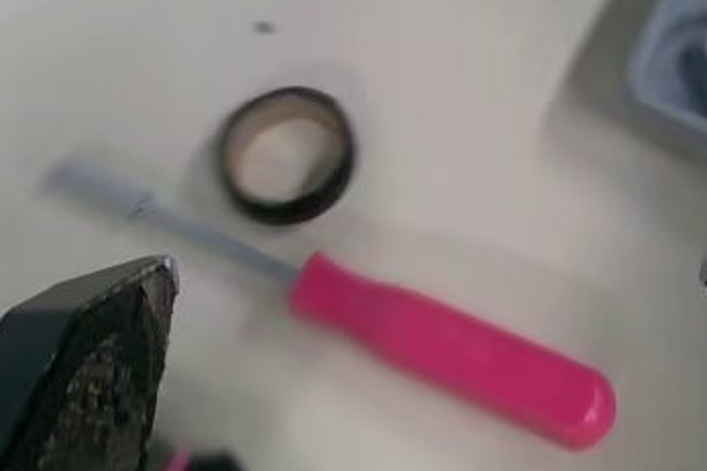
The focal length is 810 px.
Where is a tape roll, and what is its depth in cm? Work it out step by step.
Pixel: (288, 107)
Edge pixels: (220, 179), (354, 134)
Size in pixels = √((354 − 220)² + (179 − 134)²) = 141 px
Real size ≈ 4.0 cm
Depth = focal length × real size / size in pixels = 810 × 4.0 / 141 = 23.0 cm
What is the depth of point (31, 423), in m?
0.062
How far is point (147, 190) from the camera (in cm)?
22.7
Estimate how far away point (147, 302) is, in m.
0.095
